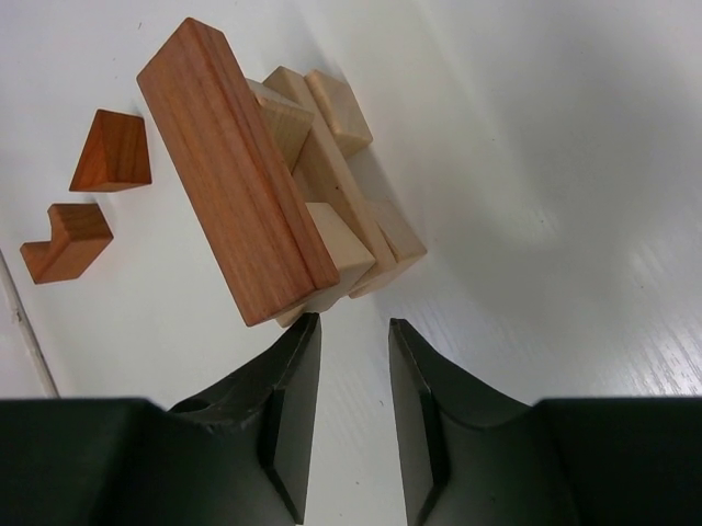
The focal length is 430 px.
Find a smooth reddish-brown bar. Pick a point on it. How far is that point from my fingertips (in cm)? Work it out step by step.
Where the fingertips would meet: pixel (350, 331), depth: about 14.9 cm
Smooth reddish-brown bar: pixel (274, 260), depth: about 12.1 cm
Forward = object depth - fingertip depth = 12.1 - 14.9 = -2.8 cm
Right of the fingertips: about -2.1 cm
Down from the fingertips: about -2.4 cm
Distance = sqrt(forward^2 + right^2 + down^2) = sqrt((-2.8)^2 + (-2.1)^2 + (-2.4)^2) = 4.2 cm
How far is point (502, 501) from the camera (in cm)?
4.7
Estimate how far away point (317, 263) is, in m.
0.120
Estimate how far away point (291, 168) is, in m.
0.163
